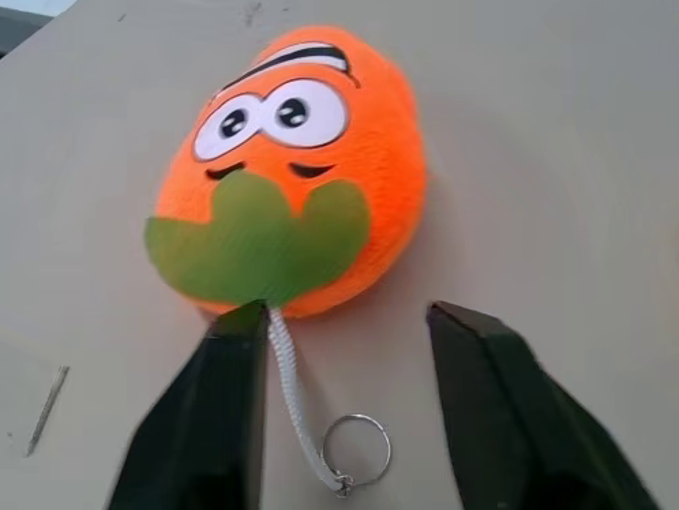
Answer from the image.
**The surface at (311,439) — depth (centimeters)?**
Depth: 13.5 centimeters.

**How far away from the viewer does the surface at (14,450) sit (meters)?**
Depth: 0.138 meters.

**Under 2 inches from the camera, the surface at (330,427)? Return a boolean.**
false

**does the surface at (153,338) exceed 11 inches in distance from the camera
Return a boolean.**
false

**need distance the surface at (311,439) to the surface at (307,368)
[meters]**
Estimated: 0.019 meters.

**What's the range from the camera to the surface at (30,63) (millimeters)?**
That's 234 millimeters.

